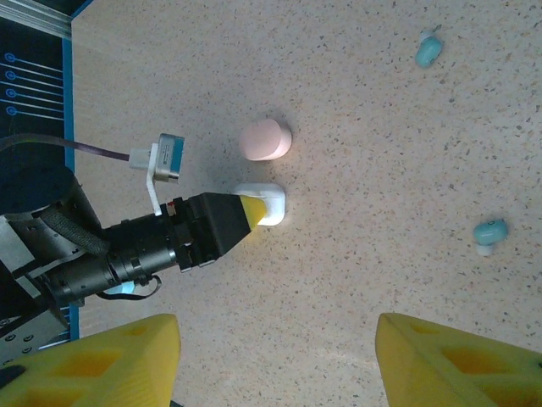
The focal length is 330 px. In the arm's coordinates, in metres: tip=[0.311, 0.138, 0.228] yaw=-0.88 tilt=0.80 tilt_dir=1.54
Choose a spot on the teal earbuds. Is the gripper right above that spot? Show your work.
Teal earbuds: pixel (489, 233)
Where the gripper would land: (442, 256)
Gap right in the picture ≈ 0.034 m
Gap up in the picture ≈ 0.020 m
Picture right, in the arm's axes = (cos(yaw), sin(yaw)) = (cos(-0.88), sin(-0.88)) = (0.637, -0.771)
Picture up, in the arm's axes = (-sin(yaw), cos(yaw)) = (0.771, 0.637)
Move = gap right · picture right + gap up · picture up = 0.034 · (0.637, -0.771) + 0.020 · (0.771, 0.637) = (0.037, -0.013) m
New position = tip + move = (0.311, 0.138) + (0.037, -0.013) = (0.348, 0.125) m
Length of the move = √(0.037² + (-0.013)²) = 0.039 m
Lined up (within 0.02 m)? 0.039 ≥ 0.02, so no
